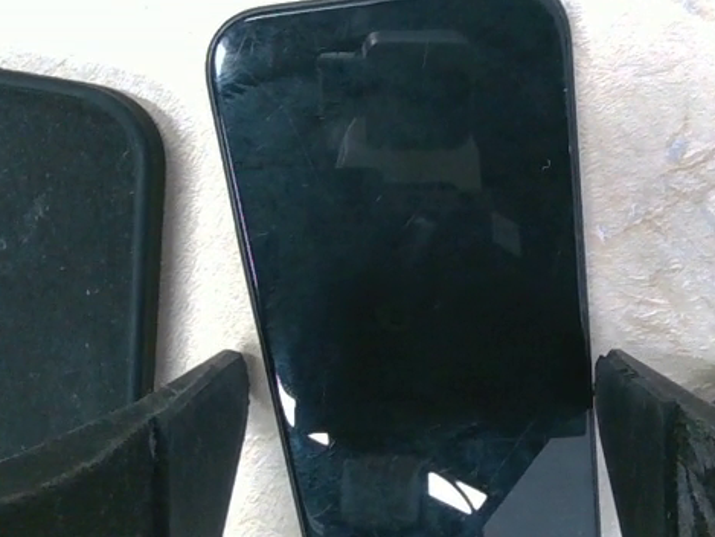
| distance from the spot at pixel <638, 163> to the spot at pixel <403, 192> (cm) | 5 |
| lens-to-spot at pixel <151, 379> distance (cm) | 16 |
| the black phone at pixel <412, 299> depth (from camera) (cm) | 14 |
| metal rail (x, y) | Not visible |
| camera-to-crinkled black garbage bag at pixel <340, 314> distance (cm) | No crinkled black garbage bag in view |
